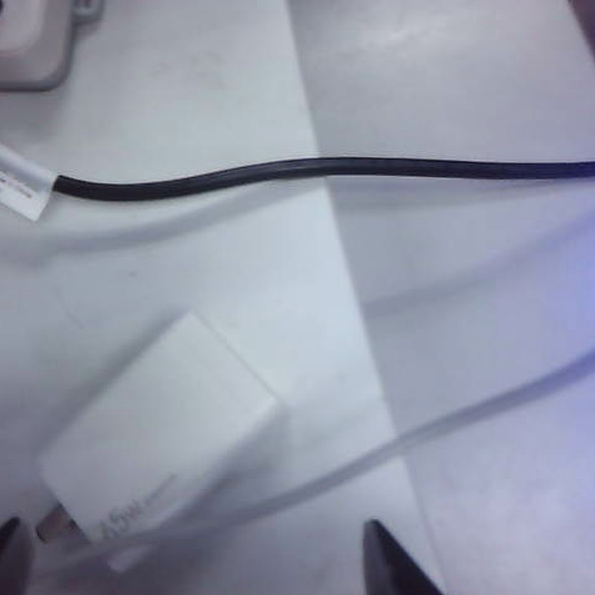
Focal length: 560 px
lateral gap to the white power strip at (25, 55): left 8 centimetres
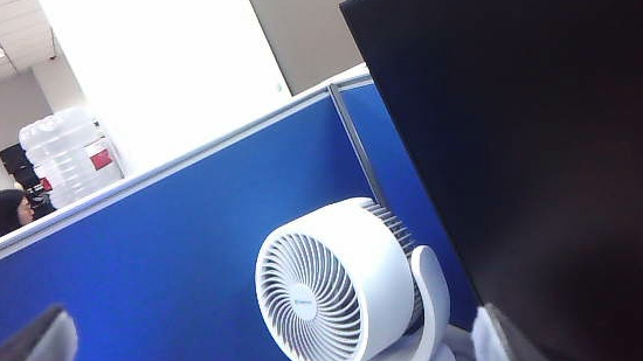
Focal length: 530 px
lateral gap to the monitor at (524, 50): right 13 centimetres
